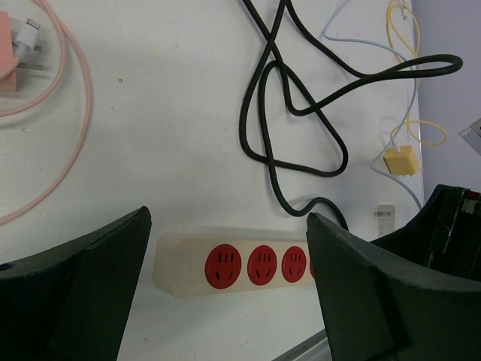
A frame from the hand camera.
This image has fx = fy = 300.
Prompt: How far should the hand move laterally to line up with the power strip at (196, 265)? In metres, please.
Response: left: 0.028 m

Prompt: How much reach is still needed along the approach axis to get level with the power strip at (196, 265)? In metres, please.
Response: 0.015 m

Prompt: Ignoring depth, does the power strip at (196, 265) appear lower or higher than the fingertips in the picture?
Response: lower

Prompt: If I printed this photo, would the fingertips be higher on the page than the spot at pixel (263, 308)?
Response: yes

